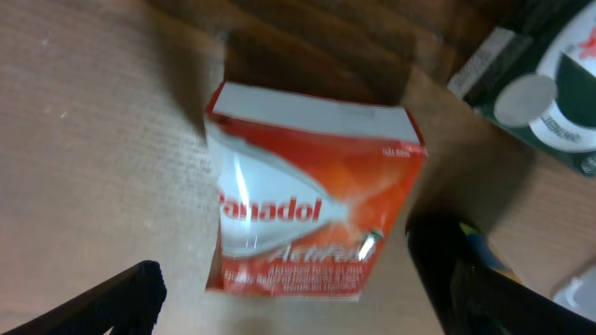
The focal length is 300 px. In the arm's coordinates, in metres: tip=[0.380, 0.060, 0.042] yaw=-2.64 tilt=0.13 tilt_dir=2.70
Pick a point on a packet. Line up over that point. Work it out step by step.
Packet: at (318, 157)
Going straight down, the gripper lands at: (295, 242)
Error right in the image ≈ 0.007 m
Error up in the image ≈ 0.034 m
Image right, in the arm's axes = (cos(yaw), sin(yaw)) = (cos(-2.64), sin(-2.64)) = (-0.877, -0.481)
Image up, in the arm's axes = (-sin(yaw), cos(yaw)) = (0.481, -0.877)
Move = error right × image right + error up × image up = 0.007 × (-0.877, -0.481) + 0.034 × (0.481, -0.877) = (0.010, -0.033) m
Target = tip + move = (0.380, 0.060) + (0.010, -0.033) = (0.390, 0.027) m
Distance to move = √(0.010² + (-0.033)²) = 0.034 m
Lined up to begin with (within 0.02 m)? 0.034 ≥ 0.02, so no
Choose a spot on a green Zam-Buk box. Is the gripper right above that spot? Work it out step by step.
Green Zam-Buk box: at (524, 80)
Going straight down, the gripper lands at: (295, 242)
Error right in the image ≈ 0.071 m
Error up in the image ≈ 0.055 m
Image right, in the arm's axes = (cos(yaw), sin(yaw)) = (cos(-2.64), sin(-2.64)) = (-0.877, -0.481)
Image up, in the arm's axes = (-sin(yaw), cos(yaw)) = (0.481, -0.877)
Move = error right × image right + error up × image up = 0.071 × (-0.877, -0.481) + 0.055 × (0.481, -0.877) = (-0.036, -0.082) m
Target = tip + move = (0.380, 0.060) + (-0.036, -0.082) = (0.344, -0.022) m
Distance to move = √((-0.036)² + (-0.082)²) = 0.090 m
Lined up (within 0.02 m)? 0.090 ≥ 0.02, so no
